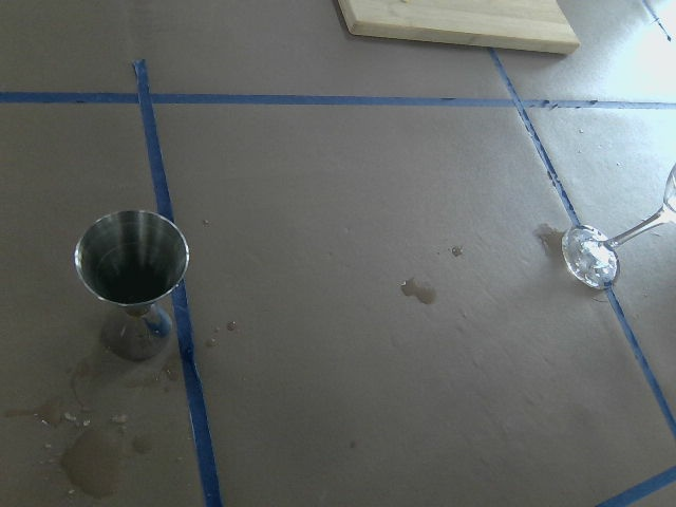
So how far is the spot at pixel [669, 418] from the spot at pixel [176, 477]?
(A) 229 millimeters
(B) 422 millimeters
(B)
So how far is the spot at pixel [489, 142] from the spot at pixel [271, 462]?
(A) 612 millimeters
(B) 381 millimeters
(B)
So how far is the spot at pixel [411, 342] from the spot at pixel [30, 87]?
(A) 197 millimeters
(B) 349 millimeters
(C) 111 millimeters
(B)
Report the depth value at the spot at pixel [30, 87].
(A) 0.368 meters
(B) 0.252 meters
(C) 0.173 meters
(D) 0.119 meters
(A)
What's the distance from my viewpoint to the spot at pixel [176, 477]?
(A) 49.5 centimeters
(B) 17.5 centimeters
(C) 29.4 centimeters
(C)
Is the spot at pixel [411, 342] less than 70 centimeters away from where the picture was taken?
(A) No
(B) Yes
(B)
